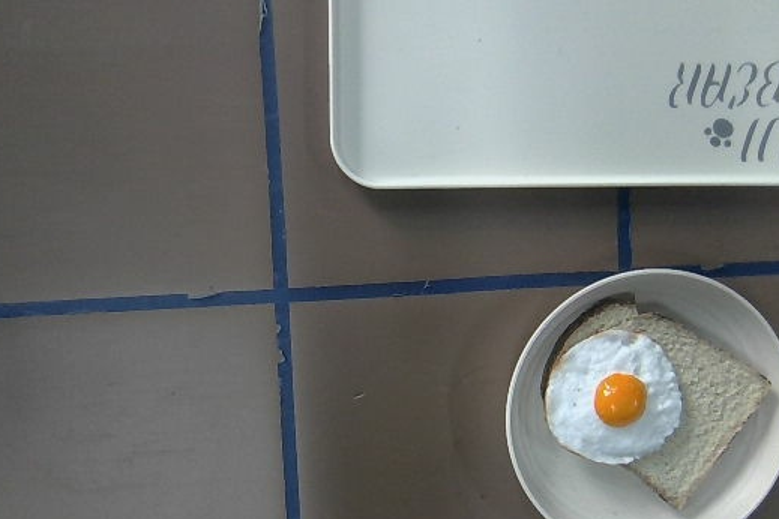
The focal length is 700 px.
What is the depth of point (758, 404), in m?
0.472
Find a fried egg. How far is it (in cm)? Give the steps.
Position in the image: (613, 396)
Opposite edges: (551, 430), (673, 369)
Size in pixels = sqrt((673 - 551)**2 + (430 - 369)**2) = 136 px
Real size ~ 9.1 cm
Depth = focal length * real size / size in pixels = 700 * 9.1 / 136 = 46.8 cm
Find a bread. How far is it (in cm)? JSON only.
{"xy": [724, 389], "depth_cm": 47.3}
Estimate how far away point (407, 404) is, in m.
0.491
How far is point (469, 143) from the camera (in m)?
0.474
